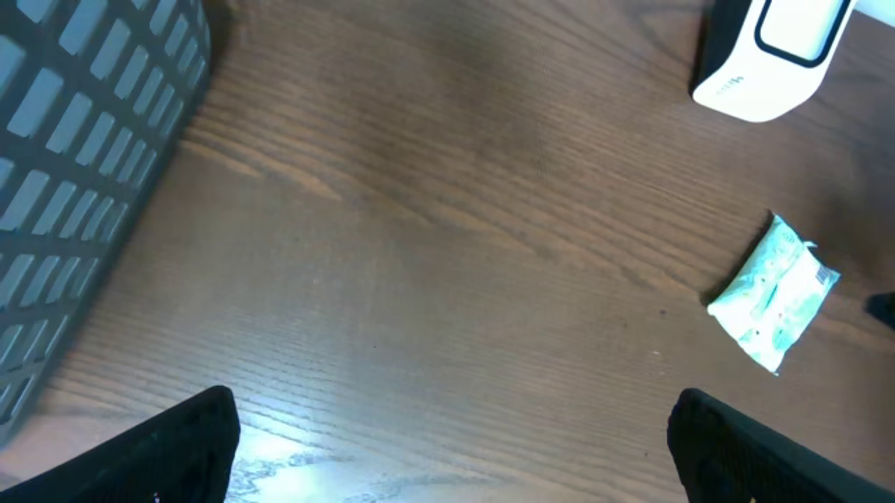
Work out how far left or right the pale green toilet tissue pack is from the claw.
Right 29.9cm.

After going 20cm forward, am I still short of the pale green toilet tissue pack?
Yes.

